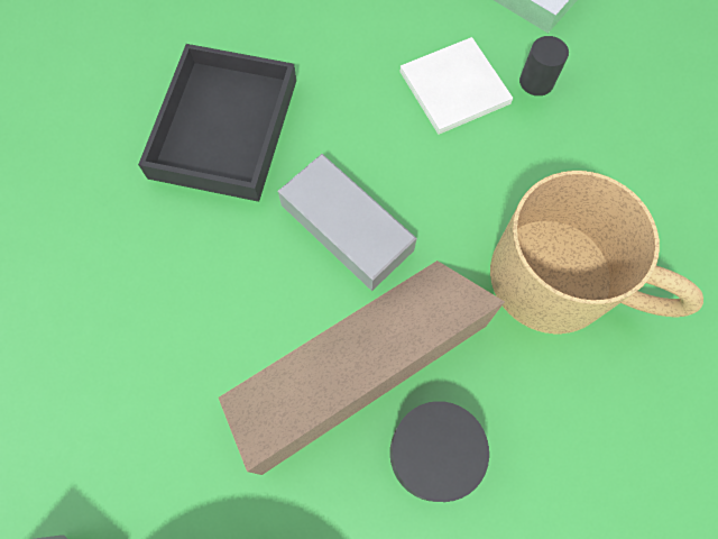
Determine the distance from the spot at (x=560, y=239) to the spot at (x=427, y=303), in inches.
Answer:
3.9 inches
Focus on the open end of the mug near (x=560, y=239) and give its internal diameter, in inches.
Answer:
2.7 inches
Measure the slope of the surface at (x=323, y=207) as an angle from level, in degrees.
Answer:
0 deg
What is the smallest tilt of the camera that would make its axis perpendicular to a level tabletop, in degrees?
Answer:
20 deg
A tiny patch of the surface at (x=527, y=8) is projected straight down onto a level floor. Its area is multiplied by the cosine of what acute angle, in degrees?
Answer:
90 deg
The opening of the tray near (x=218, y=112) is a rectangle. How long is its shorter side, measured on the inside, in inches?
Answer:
2.6 inches
